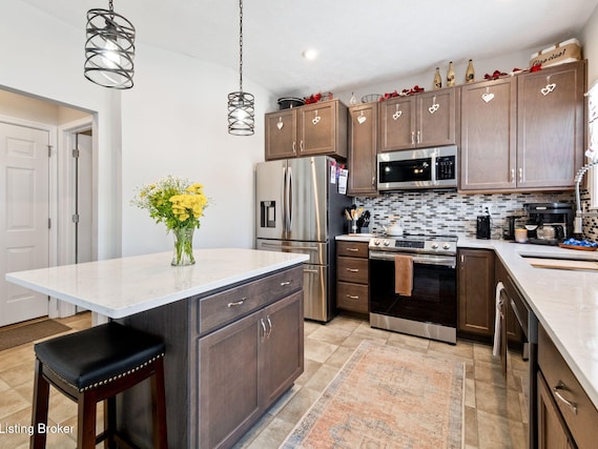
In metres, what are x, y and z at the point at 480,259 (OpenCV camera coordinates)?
(1.60, 0.31, 2.68)

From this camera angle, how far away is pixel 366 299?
323 centimetres

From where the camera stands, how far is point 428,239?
298 cm

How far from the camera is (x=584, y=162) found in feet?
8.38

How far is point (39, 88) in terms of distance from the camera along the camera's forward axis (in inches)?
87.1

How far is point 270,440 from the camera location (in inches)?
62.7

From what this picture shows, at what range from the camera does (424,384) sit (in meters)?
2.12

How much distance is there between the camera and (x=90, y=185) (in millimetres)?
3577

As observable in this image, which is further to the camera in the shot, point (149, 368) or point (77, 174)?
point (77, 174)

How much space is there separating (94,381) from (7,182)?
10.6ft

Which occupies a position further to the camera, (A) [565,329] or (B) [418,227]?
(B) [418,227]

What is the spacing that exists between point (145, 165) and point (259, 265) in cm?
170

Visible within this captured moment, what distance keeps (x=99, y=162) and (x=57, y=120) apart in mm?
1512

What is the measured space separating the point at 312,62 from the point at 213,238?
84.4 inches

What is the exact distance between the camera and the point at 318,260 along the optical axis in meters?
3.24

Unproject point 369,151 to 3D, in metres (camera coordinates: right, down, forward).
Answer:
(0.81, -0.84, 3.48)

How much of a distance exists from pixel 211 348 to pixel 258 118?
10.4ft

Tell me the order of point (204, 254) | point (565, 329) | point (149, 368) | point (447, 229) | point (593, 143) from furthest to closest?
point (447, 229) > point (593, 143) > point (204, 254) > point (149, 368) > point (565, 329)

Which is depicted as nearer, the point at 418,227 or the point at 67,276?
the point at 67,276

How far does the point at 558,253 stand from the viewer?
2.16 meters

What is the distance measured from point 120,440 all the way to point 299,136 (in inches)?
126

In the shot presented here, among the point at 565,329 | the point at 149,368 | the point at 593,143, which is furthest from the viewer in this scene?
the point at 593,143

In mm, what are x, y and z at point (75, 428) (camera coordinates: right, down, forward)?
(-1268, 1153, 1663)
